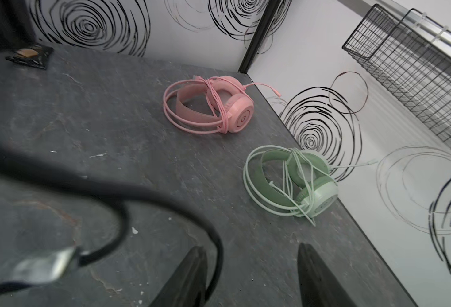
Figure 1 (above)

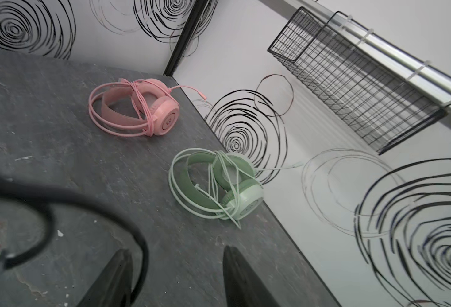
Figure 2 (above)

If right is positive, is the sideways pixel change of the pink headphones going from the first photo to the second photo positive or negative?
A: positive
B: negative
B
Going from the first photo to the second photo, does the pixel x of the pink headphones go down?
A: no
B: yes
B
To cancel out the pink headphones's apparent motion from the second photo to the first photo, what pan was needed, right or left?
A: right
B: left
A
